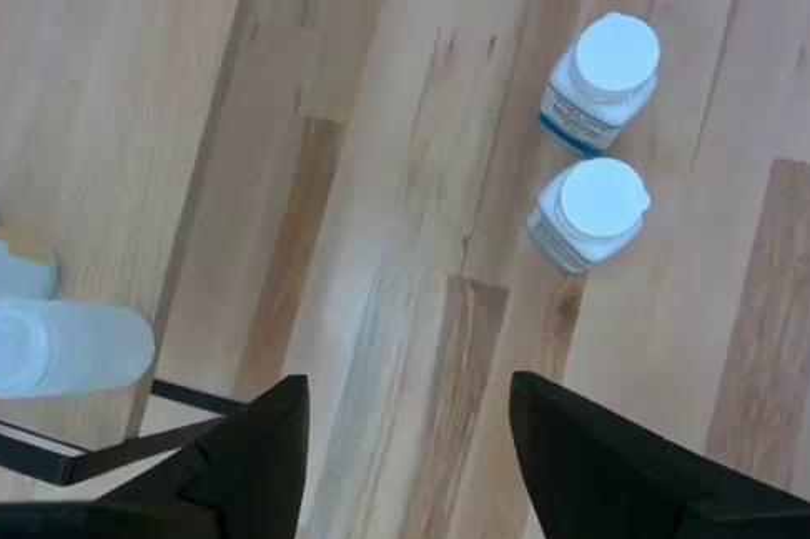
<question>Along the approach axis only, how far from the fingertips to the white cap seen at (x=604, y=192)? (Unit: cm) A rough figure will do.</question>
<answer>17 centimeters</answer>
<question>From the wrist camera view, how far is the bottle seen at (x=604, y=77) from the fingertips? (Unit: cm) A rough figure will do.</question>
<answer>23 centimeters</answer>
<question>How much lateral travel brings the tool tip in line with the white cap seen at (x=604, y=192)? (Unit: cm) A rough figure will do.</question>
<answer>11 centimeters to the right</answer>
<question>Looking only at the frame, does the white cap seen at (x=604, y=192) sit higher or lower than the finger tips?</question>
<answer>higher</answer>
